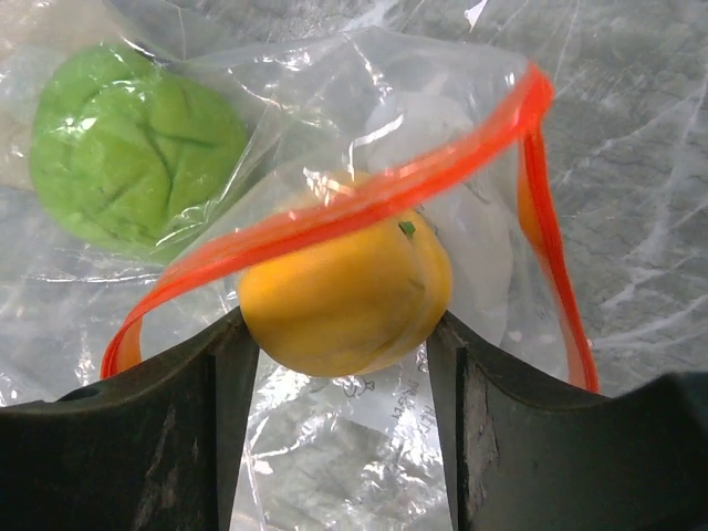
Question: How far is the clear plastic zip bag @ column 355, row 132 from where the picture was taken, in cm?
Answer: roughly 16.3 centimetres

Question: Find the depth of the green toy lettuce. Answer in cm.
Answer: roughly 13.2 centimetres

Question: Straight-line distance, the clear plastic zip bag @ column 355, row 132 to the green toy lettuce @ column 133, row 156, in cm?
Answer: roughly 7.6 centimetres

